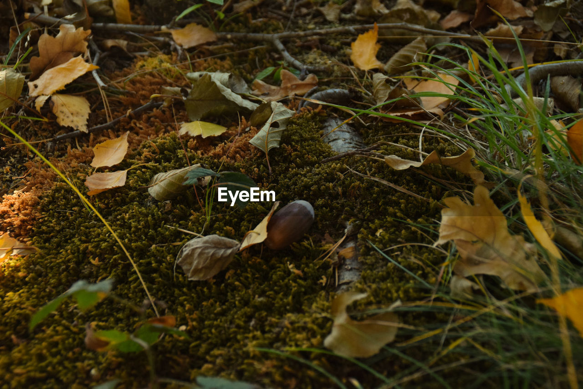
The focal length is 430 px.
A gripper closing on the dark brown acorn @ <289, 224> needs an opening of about 1.6 cm.
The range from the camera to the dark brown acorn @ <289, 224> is 19.7 cm.
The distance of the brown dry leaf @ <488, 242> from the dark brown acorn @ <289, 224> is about 8.4 cm.
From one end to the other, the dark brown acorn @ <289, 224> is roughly 2.8 cm.
